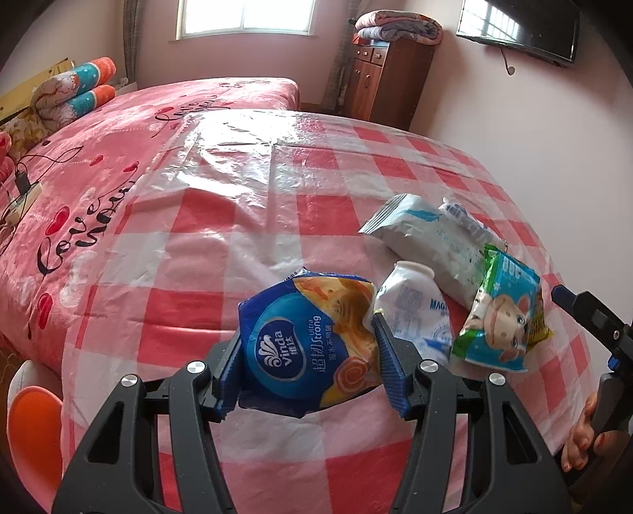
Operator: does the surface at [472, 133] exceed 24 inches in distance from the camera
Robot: Yes.
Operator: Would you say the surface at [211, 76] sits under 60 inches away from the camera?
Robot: No.
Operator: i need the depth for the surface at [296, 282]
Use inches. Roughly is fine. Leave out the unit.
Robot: 4
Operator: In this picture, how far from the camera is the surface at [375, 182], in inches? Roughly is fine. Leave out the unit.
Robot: 11
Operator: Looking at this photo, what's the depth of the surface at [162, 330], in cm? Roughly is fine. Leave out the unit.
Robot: 13
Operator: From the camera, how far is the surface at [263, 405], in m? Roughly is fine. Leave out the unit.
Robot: 0.09
